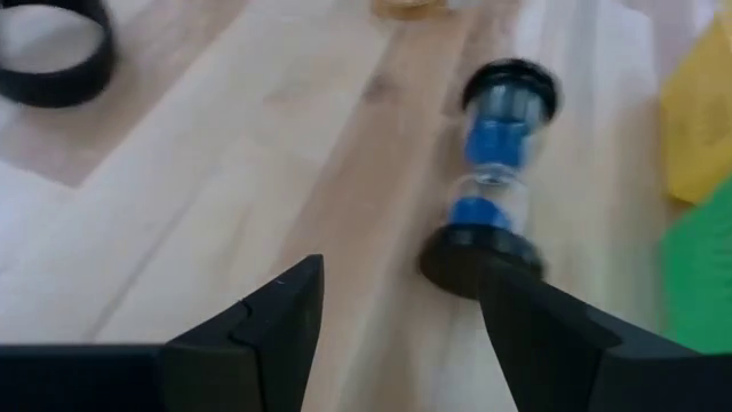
the spot at [174, 66] z-depth (metres) ... 0.19
the spot at [575, 24] distance from viewpoint (metres) ... 0.27
depth at the spot at [419, 143] (metres) ... 0.19
true distance the spot at [419, 143] to the spot at [253, 317] (metres) ... 0.14
Distance (the spot at [174, 66], the spot at [575, 24]) (metres) ... 0.27
Euclidean the spot at [145, 291]–the spot at [415, 173] (metres) ... 0.13
the spot at [105, 58] depth (metres) ... 0.17
farther-by the spot at [415, 173] vs the spot at [145, 291] (metres) ... 0.04
